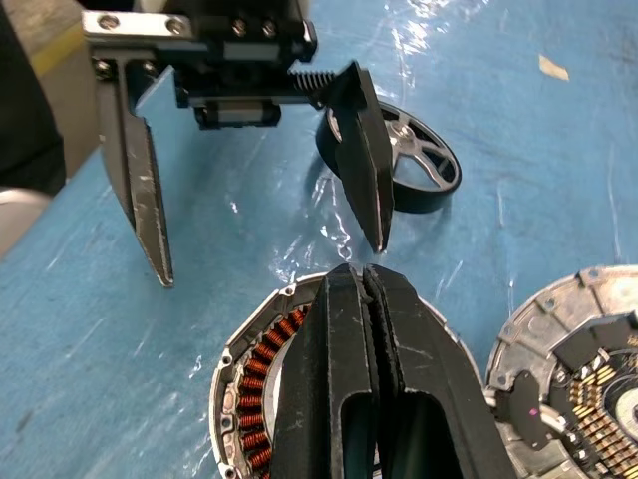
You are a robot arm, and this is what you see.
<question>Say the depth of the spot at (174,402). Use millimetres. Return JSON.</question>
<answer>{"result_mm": 156}</answer>
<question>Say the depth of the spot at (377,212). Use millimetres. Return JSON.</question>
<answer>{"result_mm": 143}</answer>
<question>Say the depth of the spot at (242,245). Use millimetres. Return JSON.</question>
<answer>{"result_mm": 199}</answer>
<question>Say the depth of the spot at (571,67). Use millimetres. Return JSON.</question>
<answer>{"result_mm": 346}</answer>
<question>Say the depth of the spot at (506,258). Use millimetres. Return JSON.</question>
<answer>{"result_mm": 215}</answer>
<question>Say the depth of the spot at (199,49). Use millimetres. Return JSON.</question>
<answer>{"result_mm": 133}</answer>
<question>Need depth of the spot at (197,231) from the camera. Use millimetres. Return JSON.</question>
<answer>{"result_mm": 200}</answer>
